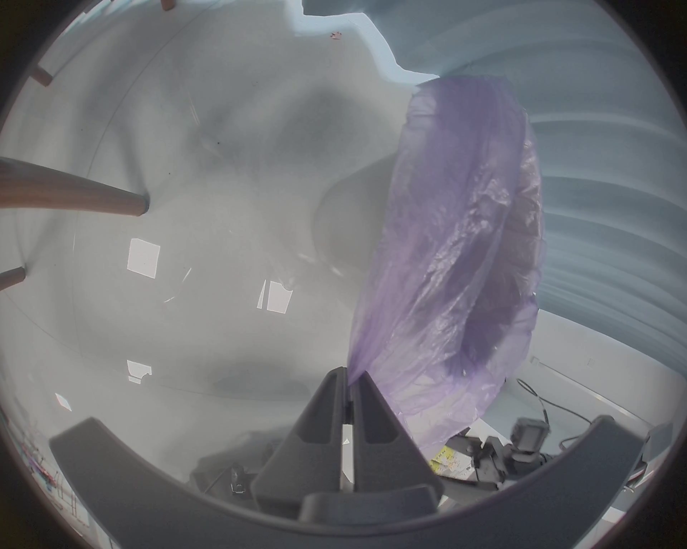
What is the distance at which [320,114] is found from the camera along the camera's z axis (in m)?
0.235

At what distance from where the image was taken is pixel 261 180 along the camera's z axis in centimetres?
23.2

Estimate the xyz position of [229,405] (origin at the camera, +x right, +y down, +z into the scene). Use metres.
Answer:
(-0.231, 0.262, 0.290)

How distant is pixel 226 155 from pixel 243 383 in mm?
384

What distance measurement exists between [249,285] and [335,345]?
0.672ft

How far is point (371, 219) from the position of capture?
32.5 cm

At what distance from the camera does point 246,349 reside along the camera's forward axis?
0.936 feet

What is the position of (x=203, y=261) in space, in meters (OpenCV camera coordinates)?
(-0.201, -0.020, 0.226)

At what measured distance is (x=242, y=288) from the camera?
26.1cm

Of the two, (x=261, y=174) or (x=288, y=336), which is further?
(x=288, y=336)

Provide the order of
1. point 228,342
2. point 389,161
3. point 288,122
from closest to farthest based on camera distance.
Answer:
point 288,122, point 228,342, point 389,161

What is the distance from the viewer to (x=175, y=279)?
0.212 meters

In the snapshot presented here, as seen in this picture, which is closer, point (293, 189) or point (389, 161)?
point (293, 189)

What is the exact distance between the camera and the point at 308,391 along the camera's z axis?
0.366m

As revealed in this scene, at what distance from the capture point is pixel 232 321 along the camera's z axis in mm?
265

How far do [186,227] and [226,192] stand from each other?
7.4 centimetres

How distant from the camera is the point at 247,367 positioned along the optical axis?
29.2 cm

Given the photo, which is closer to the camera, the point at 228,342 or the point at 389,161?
the point at 228,342

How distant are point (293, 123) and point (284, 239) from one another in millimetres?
179

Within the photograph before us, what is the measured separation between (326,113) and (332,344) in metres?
0.416

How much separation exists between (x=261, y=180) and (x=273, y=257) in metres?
0.115

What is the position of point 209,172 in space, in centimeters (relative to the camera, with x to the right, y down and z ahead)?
(-18.3, -14.0, 19.9)

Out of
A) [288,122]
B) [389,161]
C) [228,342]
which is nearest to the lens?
[288,122]
